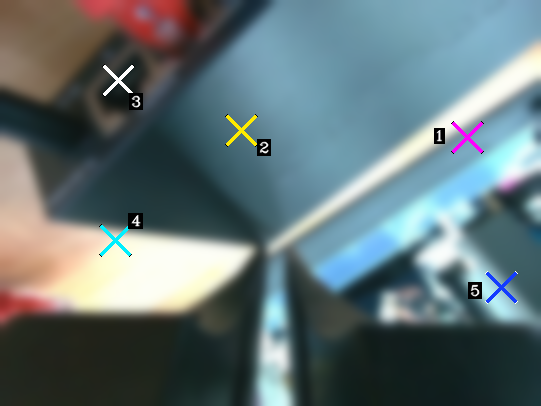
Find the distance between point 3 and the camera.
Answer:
6.4 cm
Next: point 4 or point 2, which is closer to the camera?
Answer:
point 2
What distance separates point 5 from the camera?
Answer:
365.2 cm
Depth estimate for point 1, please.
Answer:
27.6 cm
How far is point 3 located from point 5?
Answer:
450.5 cm
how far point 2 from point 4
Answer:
8.4 cm
